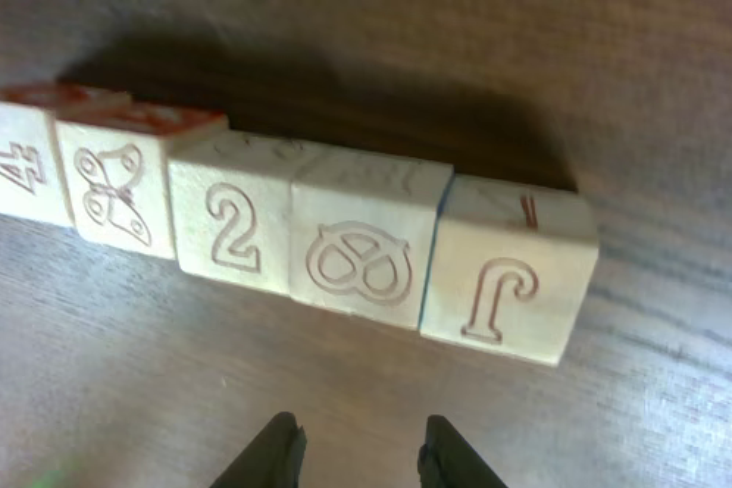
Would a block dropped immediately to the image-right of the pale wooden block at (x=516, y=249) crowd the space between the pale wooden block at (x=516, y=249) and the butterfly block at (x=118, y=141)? no
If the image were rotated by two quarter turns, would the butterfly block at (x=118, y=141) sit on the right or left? right
